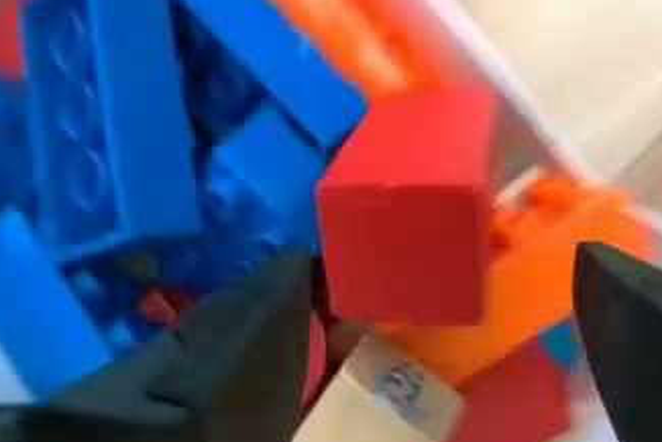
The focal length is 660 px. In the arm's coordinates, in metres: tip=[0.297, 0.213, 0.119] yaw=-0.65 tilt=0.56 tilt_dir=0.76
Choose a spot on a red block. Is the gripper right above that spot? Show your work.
Red block: at (404, 192)
Spot straight below the gripper: (427, 279)
Offset right in the picture: about -0.005 m
Offset up in the picture: about 0.015 m
Picture right, in the arm's axes = (cos(yaw), sin(yaw)) = (cos(-0.65), sin(-0.65)) = (0.796, -0.605)
Picture up, in the arm's axes = (-sin(yaw), cos(yaw)) = (0.605, 0.796)
Move = offset right * picture right + offset up * picture up = -0.005 * (0.796, -0.605) + 0.015 * (0.605, 0.796) = (0.005, 0.015) m
New position = tip + move = (0.297, 0.213) + (0.005, 0.015) = (0.302, 0.228) m
Distance to move = sqrt(0.005^2 + 0.015^2) = 0.016 m
Lined up (within 0.02 m)? 0.016 < 0.02, so yes
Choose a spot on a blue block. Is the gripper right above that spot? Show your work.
Blue block: at (111, 123)
Spot straight below the gripper: (427, 279)
Offset right in the picture: about -0.064 m
Offset up in the picture: about 0.031 m
Picture right, in the arm's axes = (cos(yaw), sin(yaw)) = (cos(-0.65), sin(-0.65)) = (0.796, -0.605)
Picture up, in the arm's axes = (-sin(yaw), cos(yaw)) = (0.605, 0.796)
Move = offset right * picture right + offset up * picture up = -0.064 * (0.796, -0.605) + 0.031 * (0.605, 0.796) = (-0.032, 0.063) m
New position = tip + move = (0.297, 0.213) + (-0.032, 0.063) = (0.265, 0.276) m
Distance to move = sqrt((-0.032)^2 + 0.063^2) = 0.071 m
Lined up (within 0.02 m)? 0.071 >= 0.02, so no
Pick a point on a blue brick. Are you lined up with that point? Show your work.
Blue brick: at (267, 56)
Spot straight below the gripper: (427, 279)
Offset right in the picture: about -0.033 m
Offset up in the picture: about 0.054 m
Picture right, in the arm's axes = (cos(yaw), sin(yaw)) = (cos(-0.65), sin(-0.65)) = (0.796, -0.605)
Picture up, in the arm's axes = (-sin(yaw), cos(yaw)) = (0.605, 0.796)
Move = offset right * picture right + offset up * picture up = -0.033 * (0.796, -0.605) + 0.054 * (0.605, 0.796) = (0.006, 0.063) m
New position = tip + move = (0.297, 0.213) + (0.006, 0.063) = (0.303, 0.276) m
Distance to move = sqrt(0.006^2 + 0.063^2) = 0.063 m
Lined up (within 0.02 m)? 0.063 >= 0.02, so no
